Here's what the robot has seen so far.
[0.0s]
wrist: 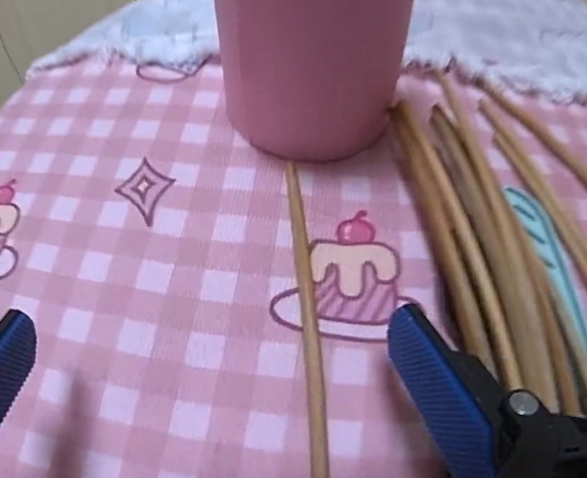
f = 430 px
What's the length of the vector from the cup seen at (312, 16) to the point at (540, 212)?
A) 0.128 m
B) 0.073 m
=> A
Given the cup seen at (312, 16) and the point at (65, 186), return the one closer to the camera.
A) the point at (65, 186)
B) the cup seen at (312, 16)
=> B
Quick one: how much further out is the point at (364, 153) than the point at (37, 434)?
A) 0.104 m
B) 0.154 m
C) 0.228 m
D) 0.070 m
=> D
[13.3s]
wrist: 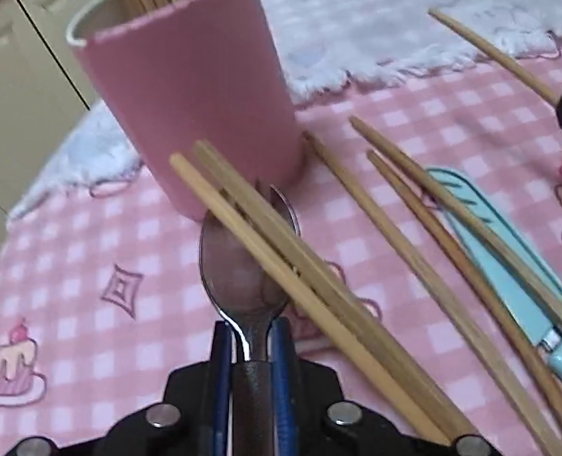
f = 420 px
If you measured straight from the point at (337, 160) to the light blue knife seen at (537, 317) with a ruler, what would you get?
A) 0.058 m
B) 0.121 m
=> B
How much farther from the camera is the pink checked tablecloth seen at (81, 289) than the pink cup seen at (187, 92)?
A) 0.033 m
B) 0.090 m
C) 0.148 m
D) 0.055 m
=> D
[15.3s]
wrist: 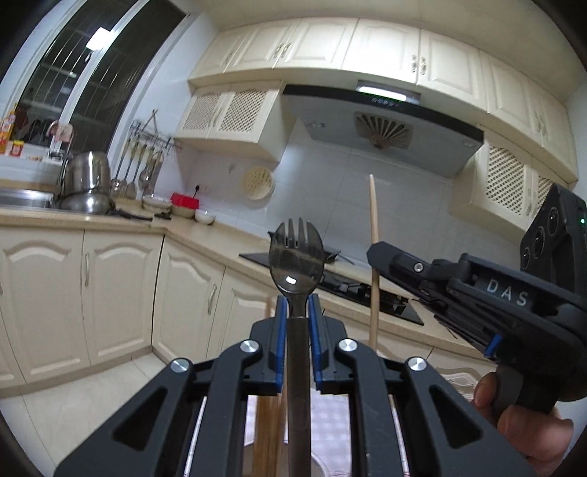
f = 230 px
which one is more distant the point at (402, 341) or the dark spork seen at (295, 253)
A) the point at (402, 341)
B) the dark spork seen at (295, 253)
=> A
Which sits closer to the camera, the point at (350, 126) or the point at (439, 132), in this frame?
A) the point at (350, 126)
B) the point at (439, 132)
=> B
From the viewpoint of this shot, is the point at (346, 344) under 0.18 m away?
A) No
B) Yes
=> B
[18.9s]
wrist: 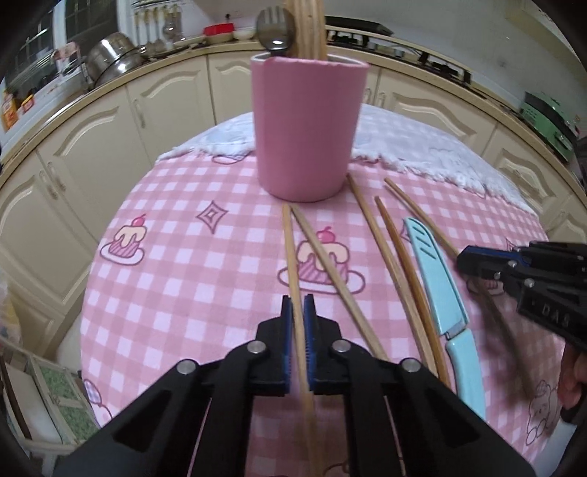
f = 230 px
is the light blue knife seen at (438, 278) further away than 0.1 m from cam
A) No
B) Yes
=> B
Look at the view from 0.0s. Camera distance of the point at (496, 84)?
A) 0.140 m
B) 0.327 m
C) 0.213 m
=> C
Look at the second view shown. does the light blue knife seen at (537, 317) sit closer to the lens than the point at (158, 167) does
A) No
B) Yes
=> B
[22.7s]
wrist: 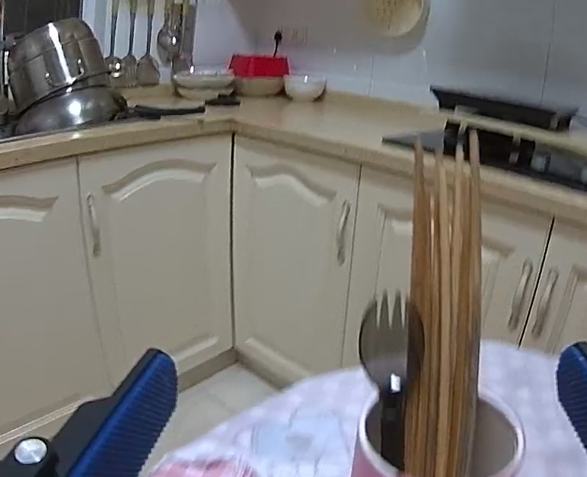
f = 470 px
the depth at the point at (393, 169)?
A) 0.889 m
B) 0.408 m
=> A
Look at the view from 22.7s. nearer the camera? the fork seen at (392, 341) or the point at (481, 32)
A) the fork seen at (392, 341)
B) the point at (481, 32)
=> A
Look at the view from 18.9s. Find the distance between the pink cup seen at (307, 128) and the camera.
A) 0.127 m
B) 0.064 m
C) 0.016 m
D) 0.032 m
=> A
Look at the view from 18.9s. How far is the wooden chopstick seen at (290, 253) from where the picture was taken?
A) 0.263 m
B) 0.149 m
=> B
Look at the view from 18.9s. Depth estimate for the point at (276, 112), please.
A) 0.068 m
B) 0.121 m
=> B
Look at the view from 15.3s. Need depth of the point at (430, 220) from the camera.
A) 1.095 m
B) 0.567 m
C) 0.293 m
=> A
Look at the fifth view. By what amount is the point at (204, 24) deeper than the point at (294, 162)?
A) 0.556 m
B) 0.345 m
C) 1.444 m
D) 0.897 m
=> A
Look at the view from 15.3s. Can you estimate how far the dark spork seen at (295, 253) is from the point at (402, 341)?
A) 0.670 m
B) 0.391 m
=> A
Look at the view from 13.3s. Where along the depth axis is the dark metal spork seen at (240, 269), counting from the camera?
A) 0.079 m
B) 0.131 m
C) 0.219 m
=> B
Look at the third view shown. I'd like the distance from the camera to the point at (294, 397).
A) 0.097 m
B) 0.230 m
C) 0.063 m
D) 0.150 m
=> A
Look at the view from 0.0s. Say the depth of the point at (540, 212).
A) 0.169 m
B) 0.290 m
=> A
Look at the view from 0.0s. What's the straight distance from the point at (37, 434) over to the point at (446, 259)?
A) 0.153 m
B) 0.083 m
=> A
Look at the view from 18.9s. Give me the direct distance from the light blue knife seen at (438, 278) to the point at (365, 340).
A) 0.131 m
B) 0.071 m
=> B
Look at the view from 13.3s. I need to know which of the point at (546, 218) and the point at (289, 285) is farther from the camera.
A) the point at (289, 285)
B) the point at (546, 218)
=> B
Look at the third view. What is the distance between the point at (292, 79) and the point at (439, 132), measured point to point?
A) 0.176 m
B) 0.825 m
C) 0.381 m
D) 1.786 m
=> B
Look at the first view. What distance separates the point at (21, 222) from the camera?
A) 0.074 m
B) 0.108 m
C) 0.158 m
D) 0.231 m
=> C
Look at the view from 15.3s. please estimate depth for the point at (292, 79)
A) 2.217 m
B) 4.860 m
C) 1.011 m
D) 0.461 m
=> C
